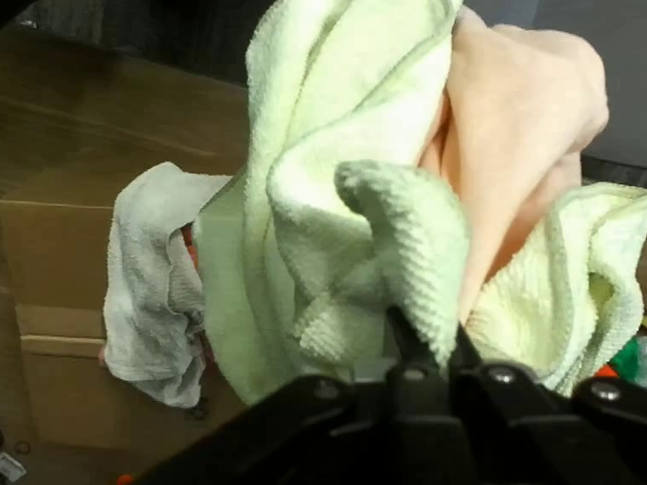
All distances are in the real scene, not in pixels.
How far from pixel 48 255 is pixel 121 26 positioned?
3.443ft

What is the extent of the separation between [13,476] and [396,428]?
1.383 m

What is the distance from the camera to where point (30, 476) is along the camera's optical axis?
4.073 ft

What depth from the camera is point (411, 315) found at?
14.6 centimetres

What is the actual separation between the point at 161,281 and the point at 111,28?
3.873ft

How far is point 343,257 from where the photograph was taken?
15.8cm

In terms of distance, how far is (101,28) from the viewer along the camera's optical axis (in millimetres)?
1609

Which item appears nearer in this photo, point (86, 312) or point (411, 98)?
point (411, 98)

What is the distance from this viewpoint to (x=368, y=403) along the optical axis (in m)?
0.125

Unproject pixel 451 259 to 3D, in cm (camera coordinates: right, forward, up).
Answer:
(2.9, 14.4, -0.4)

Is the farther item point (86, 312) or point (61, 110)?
point (61, 110)

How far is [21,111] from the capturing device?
0.951 meters

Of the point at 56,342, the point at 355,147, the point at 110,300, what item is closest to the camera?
the point at 355,147

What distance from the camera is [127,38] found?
1.615 m

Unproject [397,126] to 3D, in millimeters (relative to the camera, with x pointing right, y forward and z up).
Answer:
(20, 169, 31)

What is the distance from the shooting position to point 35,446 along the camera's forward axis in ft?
3.964

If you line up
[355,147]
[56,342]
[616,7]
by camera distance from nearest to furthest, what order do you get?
[355,147], [56,342], [616,7]

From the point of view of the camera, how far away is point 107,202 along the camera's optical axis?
73.3cm

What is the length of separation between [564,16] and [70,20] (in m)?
1.209

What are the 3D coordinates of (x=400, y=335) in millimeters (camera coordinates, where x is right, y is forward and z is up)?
(18, 150, -22)

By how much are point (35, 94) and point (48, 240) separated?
319 millimetres

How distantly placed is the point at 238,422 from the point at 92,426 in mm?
827

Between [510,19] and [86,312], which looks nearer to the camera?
[86,312]
